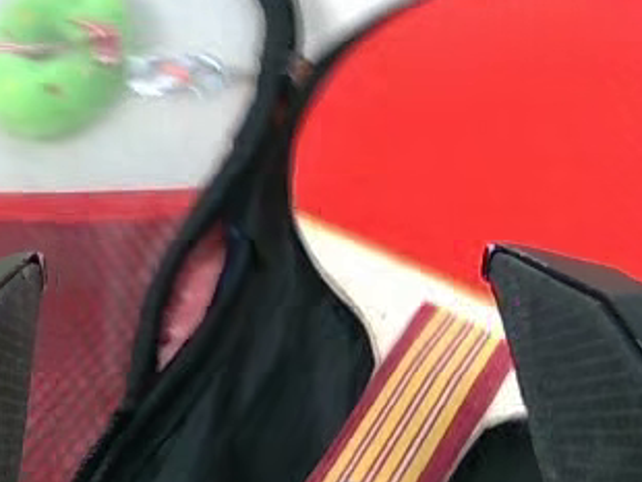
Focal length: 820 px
The distance between the lens and the spot at (x=143, y=77) is 28.4 cm.
The picture puts the spot at (x=353, y=36) at a depth of 28.0 cm.
From where the picture was taken, the spot at (x=170, y=381) is about 20.7 cm away.
Between the spot at (x=305, y=232) and the spot at (x=508, y=332), the one that lies farther from the camera is the spot at (x=305, y=232).
distance from the spot at (x=353, y=36) to the spot at (x=305, y=232) is roughly 8.3 cm
The camera sees the spot at (x=390, y=218) at a depth of 23.6 cm.
From the lens, the spot at (x=317, y=114) is about 25.7 cm away.
The spot at (x=390, y=218) and the spot at (x=143, y=77) are 10.8 cm apart.
